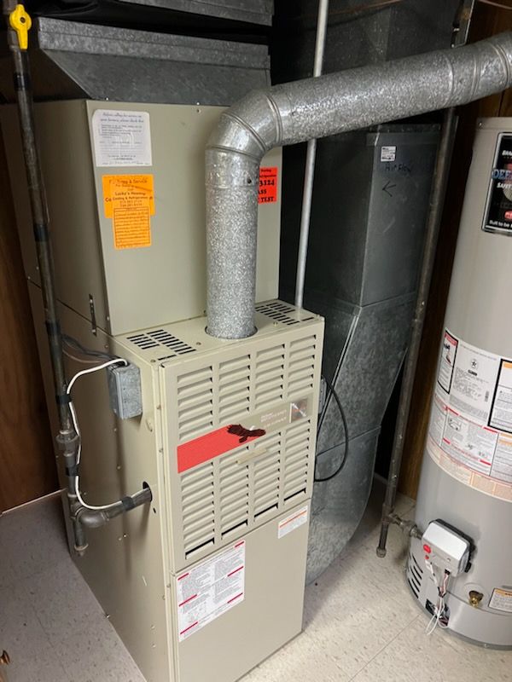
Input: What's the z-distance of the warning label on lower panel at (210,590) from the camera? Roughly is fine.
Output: 171 centimeters
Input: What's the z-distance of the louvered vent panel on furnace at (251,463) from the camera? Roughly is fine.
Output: 167 centimeters
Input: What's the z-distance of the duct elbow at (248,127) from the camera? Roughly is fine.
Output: 145 centimeters
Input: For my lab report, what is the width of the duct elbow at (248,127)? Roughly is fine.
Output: 11 centimeters
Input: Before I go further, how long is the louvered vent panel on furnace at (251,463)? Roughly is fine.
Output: 53 centimeters
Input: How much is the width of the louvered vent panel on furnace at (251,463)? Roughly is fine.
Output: 32 centimeters
